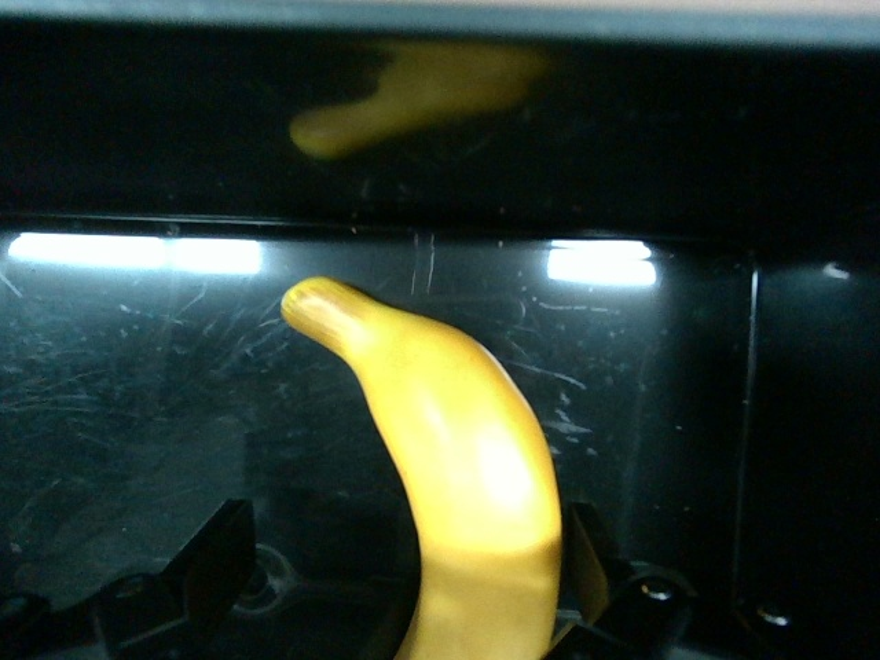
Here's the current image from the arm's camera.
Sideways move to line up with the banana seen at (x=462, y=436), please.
right: 1.5 centimetres
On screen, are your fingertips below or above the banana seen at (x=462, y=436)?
below
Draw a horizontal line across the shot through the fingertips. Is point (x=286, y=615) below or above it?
below
